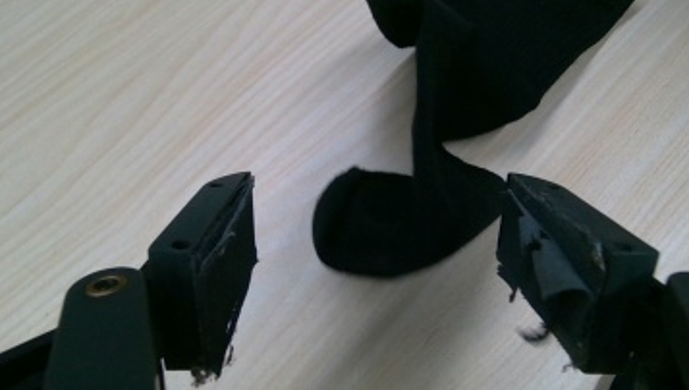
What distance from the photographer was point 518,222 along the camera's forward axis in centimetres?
9.7

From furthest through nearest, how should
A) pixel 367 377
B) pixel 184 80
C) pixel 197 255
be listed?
pixel 184 80 > pixel 367 377 > pixel 197 255

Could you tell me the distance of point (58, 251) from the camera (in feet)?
0.61

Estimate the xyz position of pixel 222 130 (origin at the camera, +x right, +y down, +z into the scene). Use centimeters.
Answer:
(-5.9, -3.2, 20.2)

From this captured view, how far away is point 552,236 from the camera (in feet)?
0.28

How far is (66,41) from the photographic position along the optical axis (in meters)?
0.24

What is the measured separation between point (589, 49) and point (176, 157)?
20.5 cm

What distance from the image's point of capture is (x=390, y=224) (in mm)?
175

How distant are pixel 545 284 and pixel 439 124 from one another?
0.12m

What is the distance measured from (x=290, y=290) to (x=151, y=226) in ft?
0.23

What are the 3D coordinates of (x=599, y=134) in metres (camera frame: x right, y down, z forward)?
(0.111, -0.027, 0.182)

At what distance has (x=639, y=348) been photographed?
0.07 meters

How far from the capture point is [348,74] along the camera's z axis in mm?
207

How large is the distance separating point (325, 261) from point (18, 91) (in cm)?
19.8

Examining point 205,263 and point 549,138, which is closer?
point 205,263

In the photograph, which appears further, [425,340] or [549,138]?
[549,138]

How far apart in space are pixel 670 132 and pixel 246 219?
0.607 ft

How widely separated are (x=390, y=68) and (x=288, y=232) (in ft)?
0.31

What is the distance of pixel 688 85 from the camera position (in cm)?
18.6

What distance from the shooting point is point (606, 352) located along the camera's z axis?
0.242 ft

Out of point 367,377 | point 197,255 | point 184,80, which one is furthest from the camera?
point 184,80

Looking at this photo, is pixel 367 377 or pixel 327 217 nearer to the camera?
pixel 367 377

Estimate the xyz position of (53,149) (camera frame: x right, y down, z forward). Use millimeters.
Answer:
(-147, -23, 208)
